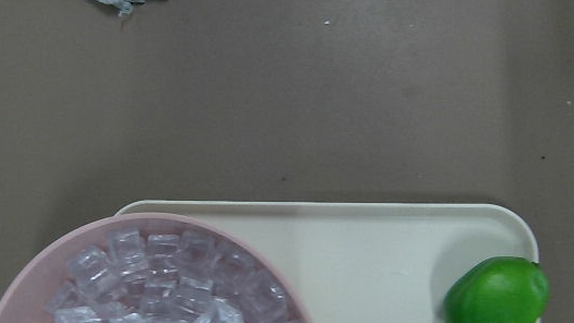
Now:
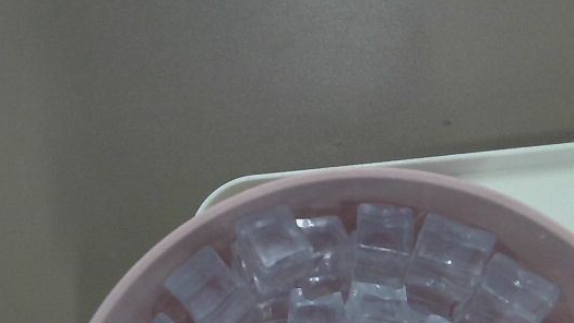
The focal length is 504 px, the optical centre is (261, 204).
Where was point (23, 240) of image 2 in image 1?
[2, 225]
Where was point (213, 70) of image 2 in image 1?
[137, 126]
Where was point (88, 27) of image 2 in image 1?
[60, 88]
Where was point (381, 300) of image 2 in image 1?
[194, 288]
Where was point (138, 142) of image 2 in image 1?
[83, 168]
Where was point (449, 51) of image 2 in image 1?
[293, 131]
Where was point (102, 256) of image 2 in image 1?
[51, 241]
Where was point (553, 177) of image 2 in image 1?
[348, 223]
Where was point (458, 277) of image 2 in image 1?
[236, 280]
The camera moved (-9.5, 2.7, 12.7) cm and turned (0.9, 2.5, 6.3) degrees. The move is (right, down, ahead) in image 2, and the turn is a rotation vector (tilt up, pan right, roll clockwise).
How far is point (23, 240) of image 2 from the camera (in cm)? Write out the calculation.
Same point in image 1: (2, 225)
Lens distortion: small
With the camera's turn undone = (2, 225) rotated by (-0.9, -2.5, -6.3) degrees = (-22, 264)
Parallax in x = -22 - 23 = -45 px
Pixels from centre = -22 - 261 = -283 px
Depth = (focal length * move right - pixels from centre * move ahead) / parallax = (504 * (-9.5) - (-283) * 12.7) / (-45) = (-4788 - (-3594.1)) / (-45) = -1193.9 / (-45) = 26.5 cm
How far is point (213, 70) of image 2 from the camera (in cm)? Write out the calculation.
Same point in image 1: (137, 126)
Lens distortion: small
With the camera's turn undone = (137, 126) rotated by (-0.9, -2.5, -6.3) degrees = (106, 149)
Parallax in x = 106 - 213 = -107 px
Pixels from centre = 106 - 261 = -155 px
Depth = (focal length * move right - pixels from centre * move ahead) / parallax = (504 * (-9.5) - (-155) * 12.7) / (-107) = (-4788 - (-1968.5)) / (-107) = -2819.5 / (-107) = 26.4 cm
